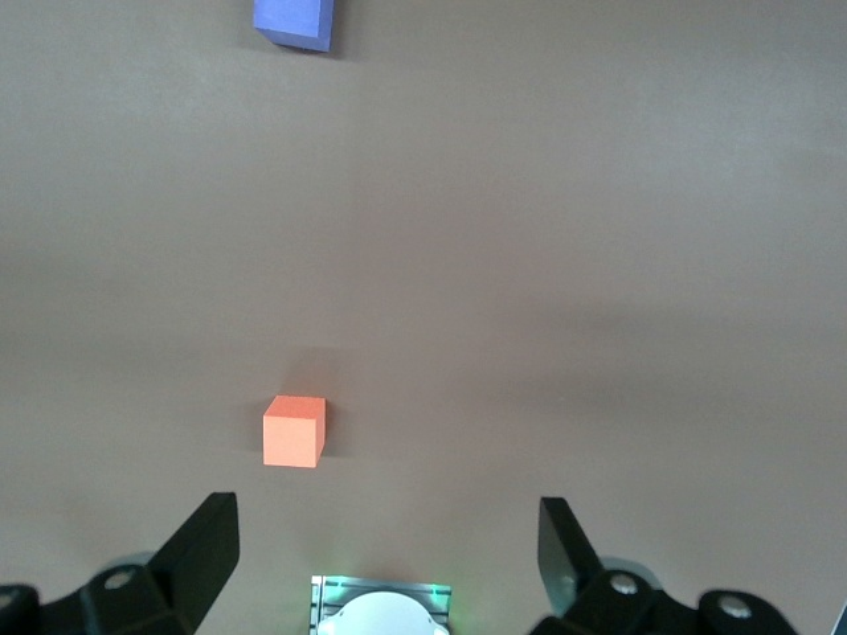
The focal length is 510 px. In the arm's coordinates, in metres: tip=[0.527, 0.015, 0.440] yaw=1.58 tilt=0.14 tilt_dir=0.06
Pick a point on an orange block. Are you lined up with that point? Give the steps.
Orange block: pixel (294, 430)
Spot straight below the gripper: (410, 272)
Error right in the image ~ -0.135 m
Error up in the image ~ -0.172 m
Image right, in the arm's axes = (cos(yaw), sin(yaw)) = (cos(1.58), sin(1.58)) = (-0.009, 1.000)
Image up, in the arm's axes = (-sin(yaw), cos(yaw)) = (-1.000, -0.009)
Move = error right * image right + error up * image up = -0.135 * (-0.009, 1.000) + (-0.172) * (-1.000, -0.009) = (0.173, -0.133) m
Target = tip + move = (0.527, 0.015) + (0.173, -0.133) = (0.700, -0.118) m
Length of the move = sqrt(0.173**2 + (-0.133)**2) = 0.218 m
Lined up (within 0.02 m)? 0.218 >= 0.02, so no
